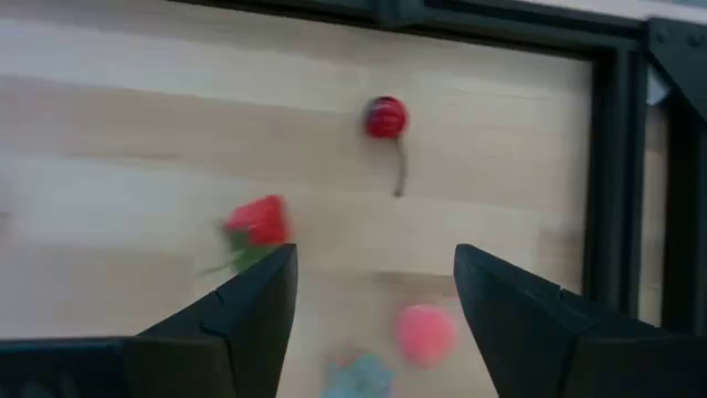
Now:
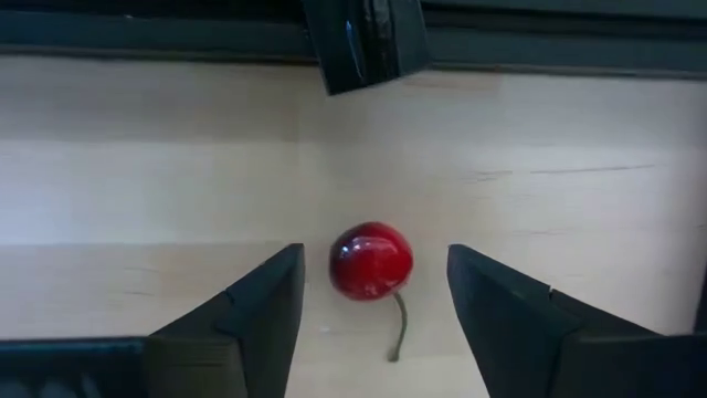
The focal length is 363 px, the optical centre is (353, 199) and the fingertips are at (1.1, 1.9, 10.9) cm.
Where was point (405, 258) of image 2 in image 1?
[405, 118]
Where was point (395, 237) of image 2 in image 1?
[403, 105]
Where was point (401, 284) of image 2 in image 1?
[401, 131]
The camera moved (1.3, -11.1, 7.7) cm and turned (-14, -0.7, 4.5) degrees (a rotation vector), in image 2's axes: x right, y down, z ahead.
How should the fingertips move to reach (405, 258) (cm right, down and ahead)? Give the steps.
Same point in image 1: (405, 118)
Lens distortion: small
Without the rotation = (405, 118) rotated by (14, 0.7, -4.5) degrees = (404, 13)
Disparity in y = 13 - 258 = -245 px
Pixels from centre = 13 - 199 = -186 px
Depth = (focal length · move down - pixels from centre · move ahead) / disparity = (363 · (-11.1) - (-186) · 7.7) / (-245) = (-4029.3 - (-1432.2)) / (-245) = -2597.1 / (-245) = 10.6 cm
Right of the camera = (x - centre x) · depth / focal length = (405 - 353) · 10.6 / 363 = 1.5 cm
Down from the camera = (y - centre y) · depth / focal length = (258 - 199) · 10.6 / 363 = 1.7 cm
Offset = (right, down, depth) - fingertips = (1.5, 1.7, 10.6) - (1.1, 1.9, 10.9) = (0.4, -0.2, -0.3) cm
Between the fingers? yes
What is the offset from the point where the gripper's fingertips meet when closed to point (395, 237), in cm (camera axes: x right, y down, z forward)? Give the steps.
Same point in image 1: (403, 105)
Lens distortion: small
Without the rotation = (403, 105) rotated by (14, 0.7, -4.5) degrees = (401, -3)
Disparity in y = -3 - 237 = -240 px
Pixels from centre = -3 - 199 = -202 px
Depth = (focal length · move down - pixels from centre · move ahead) / disparity = (363 · (-11.1) - (-202) · 7.7) / (-240) = (-4029.3 - (-1555.4)) / (-240) = -2473.9 / (-240) = 10.3 cm
Right of the camera = (x - centre x) · depth / focal length = (395 - 353) · 10.3 / 363 = 1.2 cm
Down from the camera = (y - centre y) · depth / focal length = (237 - 199) · 10.3 / 363 = 1.1 cm
Offset = (right, down, depth) - fingertips = (1.2, 1.1, 10.3) - (1.1, 1.9, 10.9) = (0.1, -0.8, -0.6) cm
Between the fingers? yes
